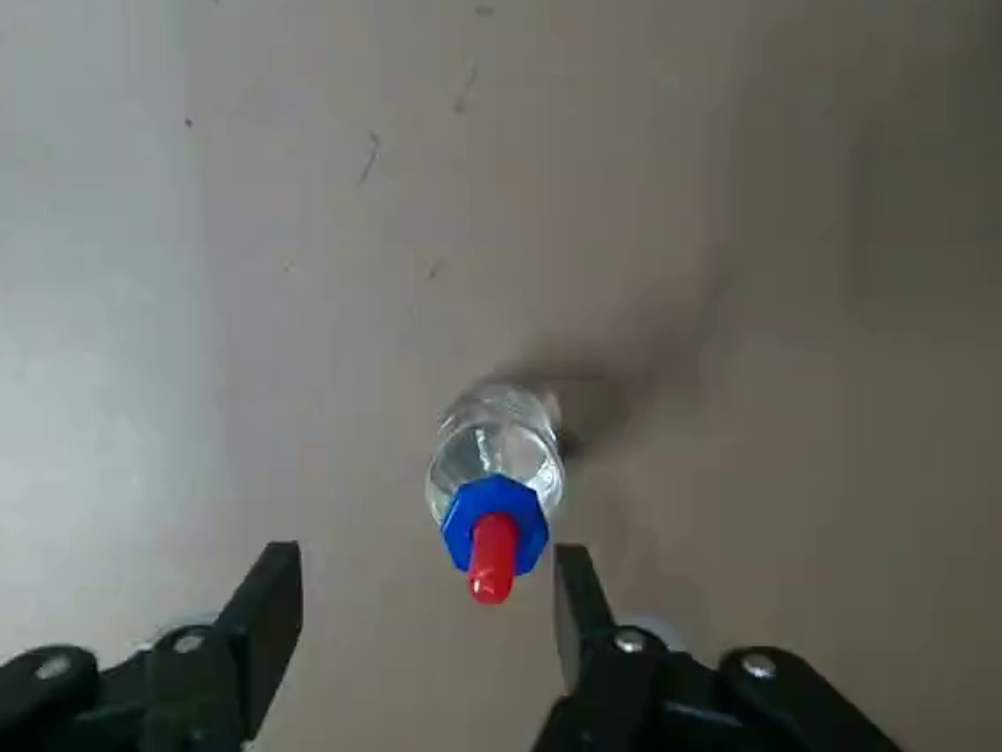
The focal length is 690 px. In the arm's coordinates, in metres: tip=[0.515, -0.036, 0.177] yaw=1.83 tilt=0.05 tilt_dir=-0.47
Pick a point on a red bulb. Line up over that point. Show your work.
Red bulb: pixel (494, 558)
Where the gripper would land: (461, 397)
Offset right in the picture ≈ 0.014 m
Offset up in the picture ≈ -0.024 m
Picture right, in the arm's axes = (cos(yaw), sin(yaw)) = (cos(1.83), sin(1.83)) = (-0.256, 0.967)
Picture up, in the arm's axes = (-sin(yaw), cos(yaw)) = (-0.967, -0.256)
Move = offset right × picture right + offset up × picture up = 0.014 × (-0.256, 0.967) + (-0.024) × (-0.967, -0.256) = (0.020, 0.020) m
Target = tip + move = (0.515, -0.036) + (0.020, 0.020) = (0.535, -0.016) m
Length of the move = √(0.020² + 0.020²) = 0.028 m
Lined up before the move (within 0.02 m)? 0.028 ≥ 0.02, so no
